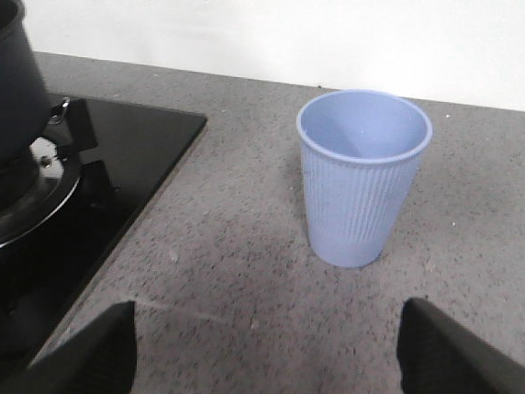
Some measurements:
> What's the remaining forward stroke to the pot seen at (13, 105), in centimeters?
22.0 cm.
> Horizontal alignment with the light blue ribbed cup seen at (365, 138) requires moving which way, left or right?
Right.
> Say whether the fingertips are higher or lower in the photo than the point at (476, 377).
Higher.
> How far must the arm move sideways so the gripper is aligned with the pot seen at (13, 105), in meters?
0.175 m to the left.
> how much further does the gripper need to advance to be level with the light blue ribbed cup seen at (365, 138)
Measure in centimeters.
21.2 cm.
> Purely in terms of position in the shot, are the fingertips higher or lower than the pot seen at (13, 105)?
Lower.
